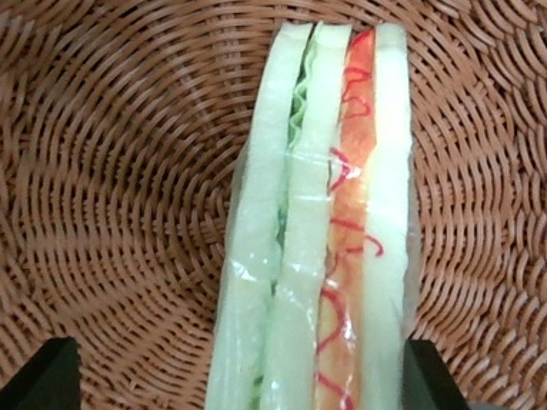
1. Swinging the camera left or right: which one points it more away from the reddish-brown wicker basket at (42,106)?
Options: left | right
right
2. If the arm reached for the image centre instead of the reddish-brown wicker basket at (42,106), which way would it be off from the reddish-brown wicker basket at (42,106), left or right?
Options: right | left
right
